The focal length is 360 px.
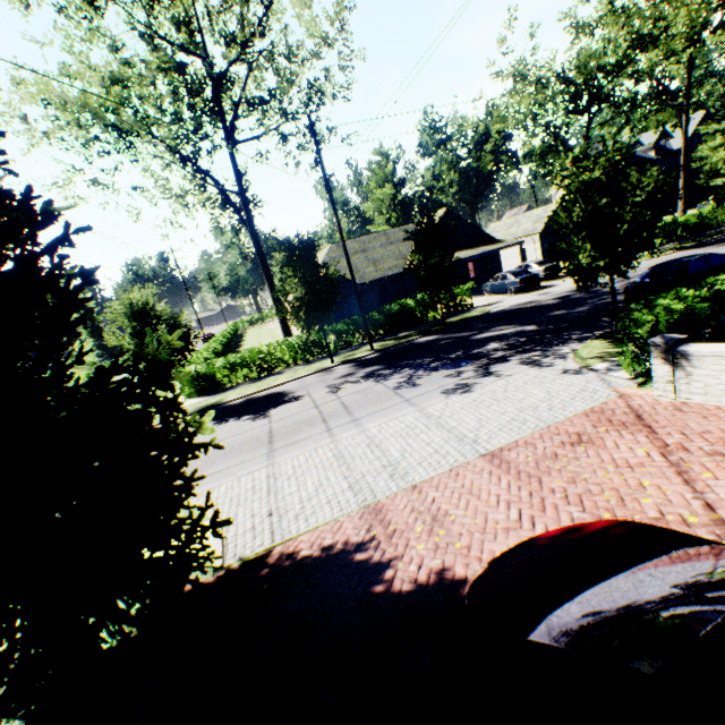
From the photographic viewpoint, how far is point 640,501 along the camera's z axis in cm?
486

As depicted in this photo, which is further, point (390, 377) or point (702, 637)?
point (390, 377)

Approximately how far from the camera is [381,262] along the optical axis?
3434cm

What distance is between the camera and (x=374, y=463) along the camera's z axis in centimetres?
849

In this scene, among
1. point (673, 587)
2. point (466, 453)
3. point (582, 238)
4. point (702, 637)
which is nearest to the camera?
point (702, 637)

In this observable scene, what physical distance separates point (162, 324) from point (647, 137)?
6066 cm

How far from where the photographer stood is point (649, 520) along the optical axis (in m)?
4.47

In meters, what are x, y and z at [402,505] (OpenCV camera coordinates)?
(0.74, 2.65, 6.71)

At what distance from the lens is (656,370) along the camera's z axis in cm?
754

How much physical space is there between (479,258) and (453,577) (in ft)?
116

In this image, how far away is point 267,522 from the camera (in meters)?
7.43

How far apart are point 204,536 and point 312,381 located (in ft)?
44.0

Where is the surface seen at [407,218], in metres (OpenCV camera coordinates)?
(8.33, -26.89, 67.50)

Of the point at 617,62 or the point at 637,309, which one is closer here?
the point at 637,309

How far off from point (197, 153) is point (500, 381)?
2379 cm

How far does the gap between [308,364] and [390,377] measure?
26.0 ft

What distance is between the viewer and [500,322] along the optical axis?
18938 mm

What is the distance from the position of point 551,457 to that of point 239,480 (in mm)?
7430

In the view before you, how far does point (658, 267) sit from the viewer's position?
44.9ft

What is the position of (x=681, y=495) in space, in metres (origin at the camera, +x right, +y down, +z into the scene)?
(4.15, 1.73, 4.72)

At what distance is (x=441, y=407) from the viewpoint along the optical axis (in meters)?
10.5

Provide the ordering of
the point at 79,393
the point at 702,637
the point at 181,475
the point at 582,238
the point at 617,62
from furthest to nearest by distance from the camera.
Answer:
the point at 617,62
the point at 582,238
the point at 181,475
the point at 79,393
the point at 702,637

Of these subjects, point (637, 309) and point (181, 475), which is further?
point (637, 309)
